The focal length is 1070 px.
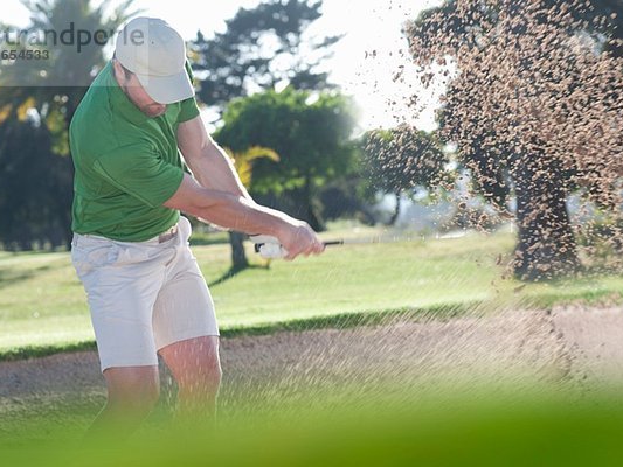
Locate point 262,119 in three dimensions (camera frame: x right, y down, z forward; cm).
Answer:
(-116, -270, 2550)

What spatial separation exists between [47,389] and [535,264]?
3.94 m

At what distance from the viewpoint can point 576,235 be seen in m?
7.88

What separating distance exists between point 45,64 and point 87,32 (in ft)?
3.97

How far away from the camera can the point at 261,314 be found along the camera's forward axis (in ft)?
38.4

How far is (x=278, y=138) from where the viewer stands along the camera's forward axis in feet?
83.7

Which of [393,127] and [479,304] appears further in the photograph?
[479,304]

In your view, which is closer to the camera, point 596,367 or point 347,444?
point 347,444

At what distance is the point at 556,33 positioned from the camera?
733 centimetres

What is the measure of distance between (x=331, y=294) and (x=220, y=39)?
26.0 m

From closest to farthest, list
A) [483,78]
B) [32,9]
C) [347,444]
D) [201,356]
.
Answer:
1. [201,356]
2. [347,444]
3. [483,78]
4. [32,9]

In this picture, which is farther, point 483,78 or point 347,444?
point 483,78

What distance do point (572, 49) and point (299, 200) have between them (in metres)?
22.3

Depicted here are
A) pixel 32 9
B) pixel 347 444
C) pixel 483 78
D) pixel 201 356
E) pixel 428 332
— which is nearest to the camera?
pixel 201 356

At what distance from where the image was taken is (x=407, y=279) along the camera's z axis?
16173 millimetres

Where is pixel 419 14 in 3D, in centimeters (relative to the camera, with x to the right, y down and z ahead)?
(75, -153, 751)

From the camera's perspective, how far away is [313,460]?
16.7 ft

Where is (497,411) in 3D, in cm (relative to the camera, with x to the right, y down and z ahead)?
(111, 106, 638)

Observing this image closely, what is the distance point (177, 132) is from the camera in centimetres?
455

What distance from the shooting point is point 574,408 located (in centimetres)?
653

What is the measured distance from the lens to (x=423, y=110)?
23.4ft

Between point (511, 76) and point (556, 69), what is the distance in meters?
0.30

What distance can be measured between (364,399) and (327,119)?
19607mm
